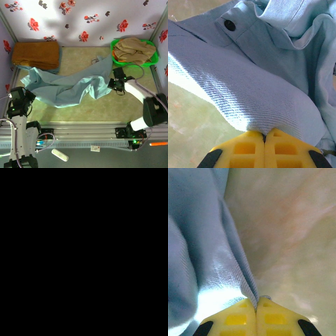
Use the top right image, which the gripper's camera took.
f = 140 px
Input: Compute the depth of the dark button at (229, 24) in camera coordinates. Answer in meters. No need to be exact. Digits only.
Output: 0.21
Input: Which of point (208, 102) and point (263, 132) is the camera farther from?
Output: point (208, 102)
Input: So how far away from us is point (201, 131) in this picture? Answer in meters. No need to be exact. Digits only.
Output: 0.20
